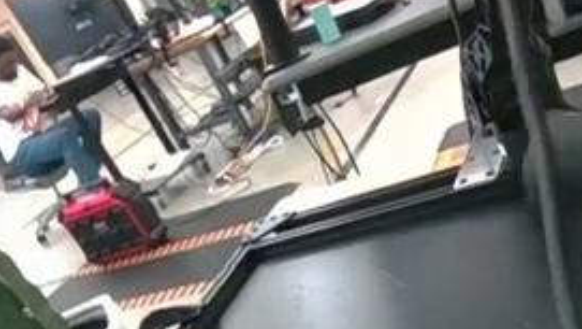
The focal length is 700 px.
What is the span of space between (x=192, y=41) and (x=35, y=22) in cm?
89.0

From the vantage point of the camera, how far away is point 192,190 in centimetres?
458.8

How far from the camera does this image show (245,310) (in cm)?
75.7

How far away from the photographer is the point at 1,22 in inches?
204.98

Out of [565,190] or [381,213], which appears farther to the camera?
[381,213]

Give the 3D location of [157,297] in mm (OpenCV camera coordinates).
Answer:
(-595, 612, 3238)

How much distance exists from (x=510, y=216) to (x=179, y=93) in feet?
14.468

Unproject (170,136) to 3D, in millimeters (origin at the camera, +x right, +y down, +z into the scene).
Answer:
(-775, -170, 4842)

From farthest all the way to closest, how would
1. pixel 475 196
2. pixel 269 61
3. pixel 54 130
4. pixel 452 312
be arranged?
pixel 54 130
pixel 269 61
pixel 475 196
pixel 452 312

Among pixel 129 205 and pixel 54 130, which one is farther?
pixel 54 130

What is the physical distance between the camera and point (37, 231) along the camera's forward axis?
15.361 ft

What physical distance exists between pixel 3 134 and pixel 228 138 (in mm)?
1357

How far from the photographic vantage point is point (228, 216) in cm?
384.1

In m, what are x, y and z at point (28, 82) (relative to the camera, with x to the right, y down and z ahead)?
(-1.601, -0.486, 4.693)

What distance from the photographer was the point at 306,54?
3.701 feet

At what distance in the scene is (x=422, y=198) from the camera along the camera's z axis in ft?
2.523

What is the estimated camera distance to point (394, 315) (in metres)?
0.599

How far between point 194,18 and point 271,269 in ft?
14.185

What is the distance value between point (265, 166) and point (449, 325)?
3824mm

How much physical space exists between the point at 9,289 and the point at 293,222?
44.7cm

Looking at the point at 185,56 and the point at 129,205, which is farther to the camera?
the point at 185,56

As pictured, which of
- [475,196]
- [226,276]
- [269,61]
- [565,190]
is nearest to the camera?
[565,190]

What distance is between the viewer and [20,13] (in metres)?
4.368
